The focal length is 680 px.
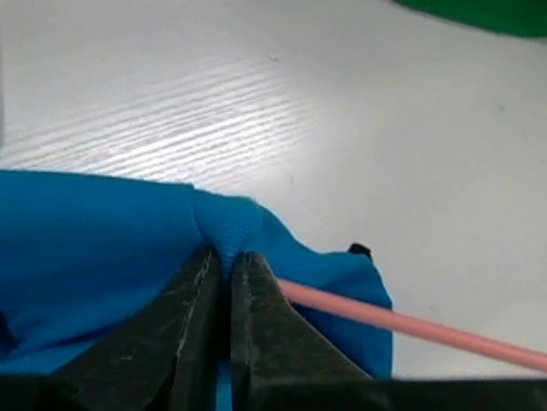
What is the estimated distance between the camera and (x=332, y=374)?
81mm

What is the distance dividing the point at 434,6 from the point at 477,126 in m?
0.08

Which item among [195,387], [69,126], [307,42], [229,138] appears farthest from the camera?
[307,42]

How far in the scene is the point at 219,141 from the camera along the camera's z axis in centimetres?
33.8

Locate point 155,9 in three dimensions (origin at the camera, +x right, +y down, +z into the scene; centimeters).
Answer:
(-6.1, -10.2, 34.4)

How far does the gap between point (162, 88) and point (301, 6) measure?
0.10m

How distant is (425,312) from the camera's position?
1.150 ft

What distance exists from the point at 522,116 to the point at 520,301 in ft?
0.37

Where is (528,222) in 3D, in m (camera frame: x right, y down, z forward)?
(0.145, 0.010, 0.386)

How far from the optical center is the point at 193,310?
0.345 feet

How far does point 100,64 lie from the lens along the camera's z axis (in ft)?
1.07

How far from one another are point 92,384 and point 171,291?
4.0cm

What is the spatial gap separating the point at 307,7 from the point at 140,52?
0.329ft

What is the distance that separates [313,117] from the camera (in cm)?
35.8

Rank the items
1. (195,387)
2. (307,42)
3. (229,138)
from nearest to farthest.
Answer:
(195,387) < (229,138) < (307,42)

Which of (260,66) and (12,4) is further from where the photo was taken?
(260,66)

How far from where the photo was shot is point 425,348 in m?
0.34

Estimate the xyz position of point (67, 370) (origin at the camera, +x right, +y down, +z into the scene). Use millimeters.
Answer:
(-25, 20, 82)

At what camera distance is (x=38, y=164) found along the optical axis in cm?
30.6

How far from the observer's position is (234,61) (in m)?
0.35

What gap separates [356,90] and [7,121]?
0.18 metres

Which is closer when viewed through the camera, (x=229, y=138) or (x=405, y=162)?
(x=229, y=138)
